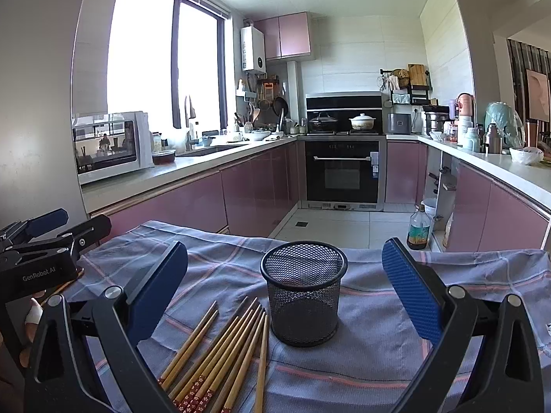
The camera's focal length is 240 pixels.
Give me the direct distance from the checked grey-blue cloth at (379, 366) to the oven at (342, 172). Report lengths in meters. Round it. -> 2.31
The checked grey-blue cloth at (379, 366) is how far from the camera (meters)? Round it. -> 0.17
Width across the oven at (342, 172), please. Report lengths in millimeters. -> 869
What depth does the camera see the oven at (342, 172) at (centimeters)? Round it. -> 241
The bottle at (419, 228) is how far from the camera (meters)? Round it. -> 1.54
